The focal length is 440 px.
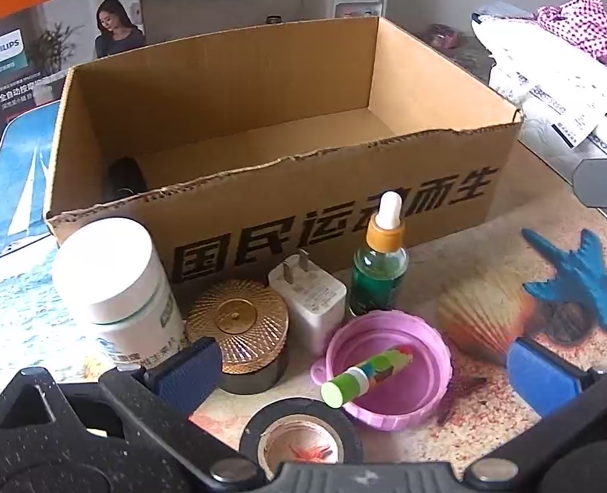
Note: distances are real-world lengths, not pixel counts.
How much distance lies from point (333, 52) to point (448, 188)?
0.706ft

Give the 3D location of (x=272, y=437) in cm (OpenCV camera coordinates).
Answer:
(-1.9, 10.5, 22.7)

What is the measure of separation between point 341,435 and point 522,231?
244 millimetres

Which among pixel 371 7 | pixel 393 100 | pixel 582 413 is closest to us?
pixel 582 413

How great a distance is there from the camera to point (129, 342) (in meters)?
0.196

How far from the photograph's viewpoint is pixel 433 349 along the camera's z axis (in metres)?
0.251

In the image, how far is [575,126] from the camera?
0.502 meters

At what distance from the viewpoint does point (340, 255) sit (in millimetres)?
307

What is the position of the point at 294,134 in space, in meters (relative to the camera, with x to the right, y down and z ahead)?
(-0.011, -0.115, 0.446)

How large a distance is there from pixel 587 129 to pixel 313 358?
48.7 centimetres

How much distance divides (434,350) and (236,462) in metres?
0.207

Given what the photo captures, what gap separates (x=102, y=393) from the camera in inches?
3.43

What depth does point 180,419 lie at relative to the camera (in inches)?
3.08

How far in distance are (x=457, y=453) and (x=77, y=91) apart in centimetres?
39.7

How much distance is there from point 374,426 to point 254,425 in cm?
6.6

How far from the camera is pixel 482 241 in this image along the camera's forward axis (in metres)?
0.343

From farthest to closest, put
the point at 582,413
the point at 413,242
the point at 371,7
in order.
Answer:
the point at 371,7, the point at 413,242, the point at 582,413

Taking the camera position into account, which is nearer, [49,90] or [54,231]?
[54,231]

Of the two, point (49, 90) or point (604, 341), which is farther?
point (49, 90)

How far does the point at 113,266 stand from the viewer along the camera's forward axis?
185mm

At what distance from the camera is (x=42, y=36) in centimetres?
82.4

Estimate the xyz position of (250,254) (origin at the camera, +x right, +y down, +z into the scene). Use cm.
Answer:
(-3.3, 0.5, 26.8)
